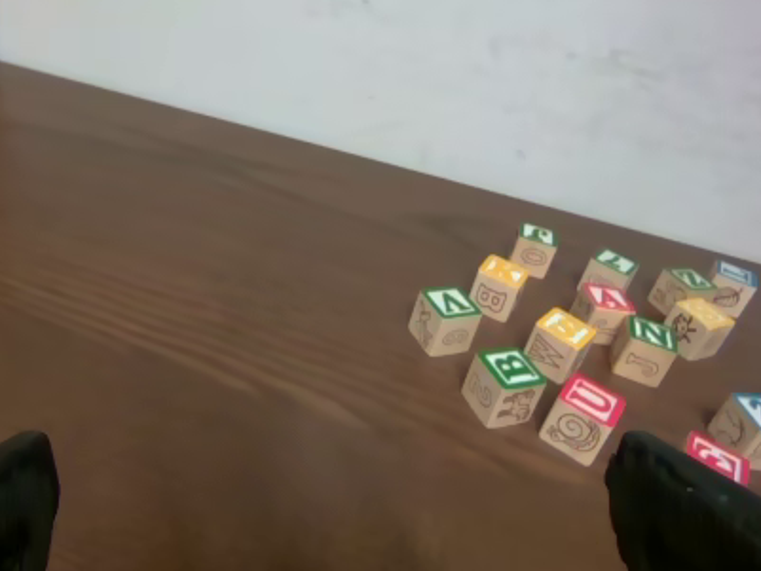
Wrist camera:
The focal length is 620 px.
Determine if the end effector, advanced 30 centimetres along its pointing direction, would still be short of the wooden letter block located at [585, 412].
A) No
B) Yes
A
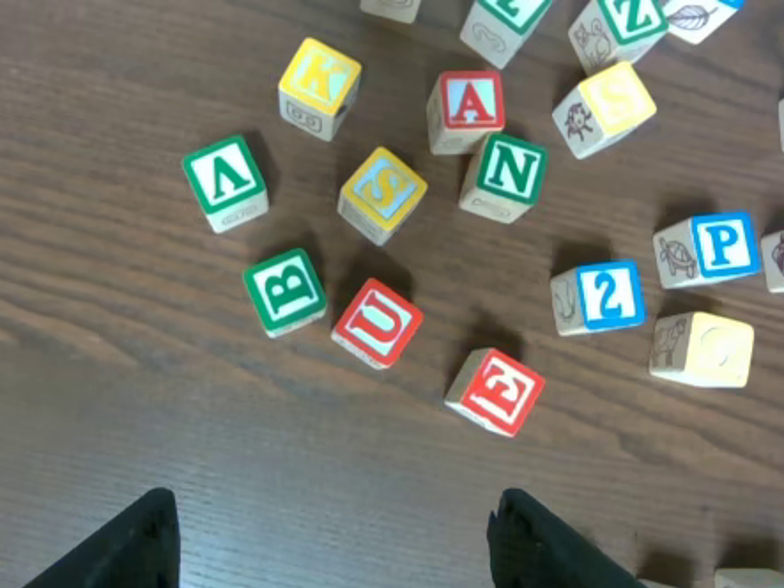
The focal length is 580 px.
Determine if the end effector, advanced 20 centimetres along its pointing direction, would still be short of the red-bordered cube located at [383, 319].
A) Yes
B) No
B
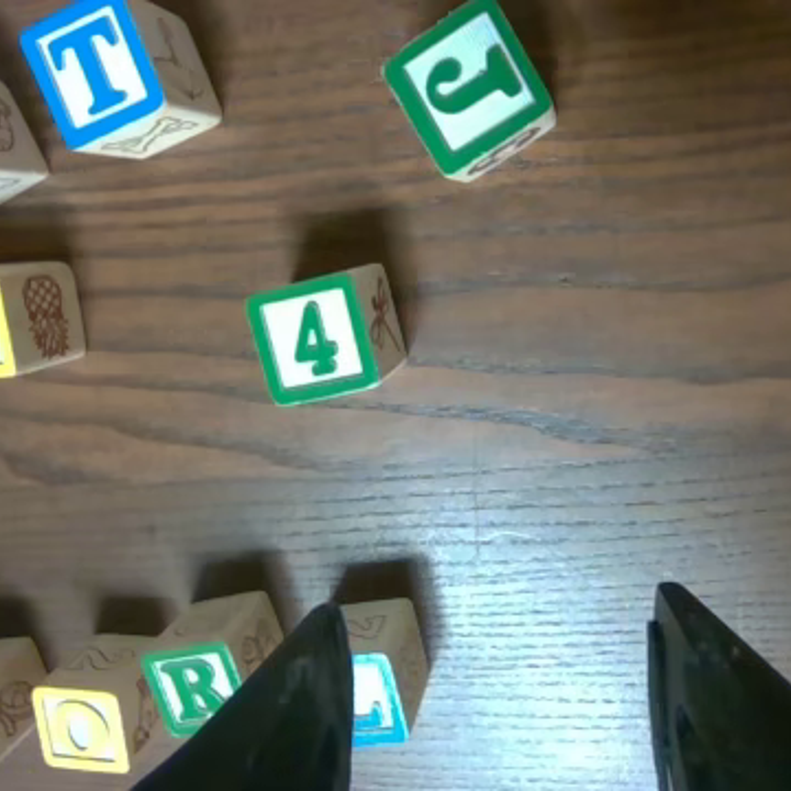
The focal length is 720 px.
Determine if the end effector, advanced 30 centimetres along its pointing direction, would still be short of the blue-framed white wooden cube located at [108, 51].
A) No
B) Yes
A
